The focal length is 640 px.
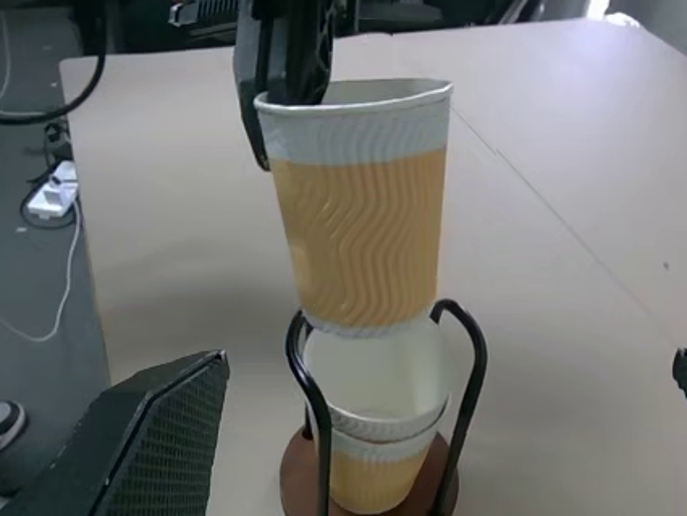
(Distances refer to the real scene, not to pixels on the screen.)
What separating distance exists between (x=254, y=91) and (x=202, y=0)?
6.3 cm

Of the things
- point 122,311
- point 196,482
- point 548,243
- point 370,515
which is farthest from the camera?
point 548,243

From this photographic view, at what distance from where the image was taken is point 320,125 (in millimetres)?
204

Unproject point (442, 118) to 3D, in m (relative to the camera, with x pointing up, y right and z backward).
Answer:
(0.046, 0.033, -0.215)

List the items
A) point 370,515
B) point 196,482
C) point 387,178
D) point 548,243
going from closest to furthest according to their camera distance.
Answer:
point 196,482 → point 387,178 → point 370,515 → point 548,243

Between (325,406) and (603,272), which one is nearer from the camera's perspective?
(325,406)

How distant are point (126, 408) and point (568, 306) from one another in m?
0.455

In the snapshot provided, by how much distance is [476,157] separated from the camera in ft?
2.104

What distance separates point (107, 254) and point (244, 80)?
0.891ft

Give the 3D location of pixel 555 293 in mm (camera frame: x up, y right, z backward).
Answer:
(-28, 168, -495)

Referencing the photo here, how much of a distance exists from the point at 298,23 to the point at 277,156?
0.229ft

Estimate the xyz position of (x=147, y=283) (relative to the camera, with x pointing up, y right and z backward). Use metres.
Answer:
(-0.019, -0.142, -0.473)

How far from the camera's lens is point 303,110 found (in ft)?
0.673

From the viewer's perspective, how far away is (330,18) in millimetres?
269

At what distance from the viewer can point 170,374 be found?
3.43 inches

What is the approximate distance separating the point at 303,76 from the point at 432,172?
75mm

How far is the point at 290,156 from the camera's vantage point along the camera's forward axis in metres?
0.216

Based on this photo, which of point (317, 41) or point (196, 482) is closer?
point (196, 482)

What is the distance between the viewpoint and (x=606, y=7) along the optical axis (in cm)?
113.7

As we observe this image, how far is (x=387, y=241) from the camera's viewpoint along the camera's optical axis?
22.5 centimetres

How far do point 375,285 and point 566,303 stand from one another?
0.990ft

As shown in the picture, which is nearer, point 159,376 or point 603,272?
point 159,376

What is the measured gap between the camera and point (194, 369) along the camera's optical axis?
0.302ft
